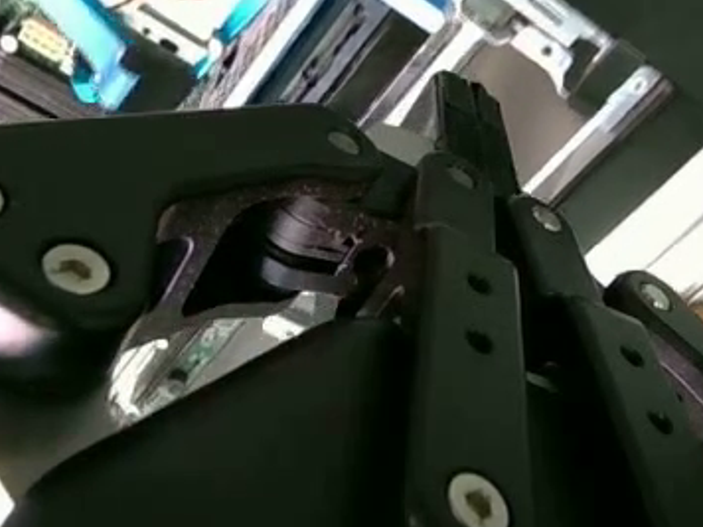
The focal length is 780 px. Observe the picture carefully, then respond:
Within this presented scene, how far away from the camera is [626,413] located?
84 millimetres

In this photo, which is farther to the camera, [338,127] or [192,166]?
[338,127]

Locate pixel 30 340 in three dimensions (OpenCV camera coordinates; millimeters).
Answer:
(-27, 6, 70)

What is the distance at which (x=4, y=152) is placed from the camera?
8.1 centimetres

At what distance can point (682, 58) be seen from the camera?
186 millimetres

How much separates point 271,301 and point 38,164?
0.04 m

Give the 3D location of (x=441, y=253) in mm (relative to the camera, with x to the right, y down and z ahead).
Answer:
(11, -1, 95)

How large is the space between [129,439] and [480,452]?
1.19 inches

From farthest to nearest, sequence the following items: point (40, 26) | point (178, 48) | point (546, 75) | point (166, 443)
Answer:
point (178, 48)
point (40, 26)
point (546, 75)
point (166, 443)

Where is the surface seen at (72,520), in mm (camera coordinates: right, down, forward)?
(-20, 18, 60)

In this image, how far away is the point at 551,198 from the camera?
217mm

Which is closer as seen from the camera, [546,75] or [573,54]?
[573,54]

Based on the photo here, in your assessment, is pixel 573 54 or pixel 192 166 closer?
pixel 192 166

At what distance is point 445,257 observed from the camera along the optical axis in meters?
0.09

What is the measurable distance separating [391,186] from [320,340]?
0.05 m

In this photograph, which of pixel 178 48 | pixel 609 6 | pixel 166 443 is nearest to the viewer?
pixel 166 443

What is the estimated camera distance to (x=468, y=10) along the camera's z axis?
0.20 meters

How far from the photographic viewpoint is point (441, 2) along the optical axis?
0.19m

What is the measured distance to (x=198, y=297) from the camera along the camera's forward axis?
0.11m

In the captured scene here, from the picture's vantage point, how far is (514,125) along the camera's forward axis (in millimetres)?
291

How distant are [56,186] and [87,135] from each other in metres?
0.01

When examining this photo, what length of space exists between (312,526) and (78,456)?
0.065 feet

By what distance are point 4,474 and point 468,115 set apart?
0.11 metres
